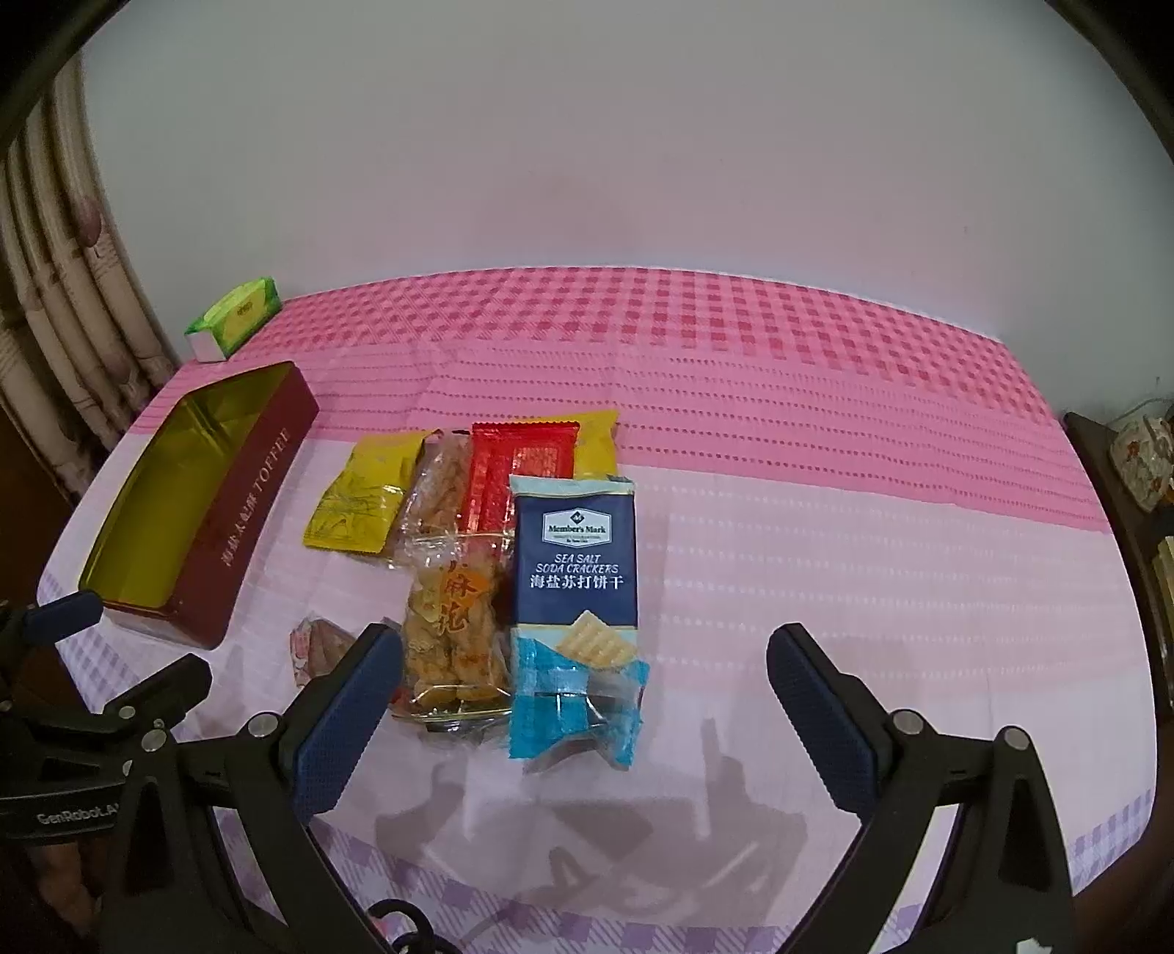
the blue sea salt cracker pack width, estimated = 0.050 m
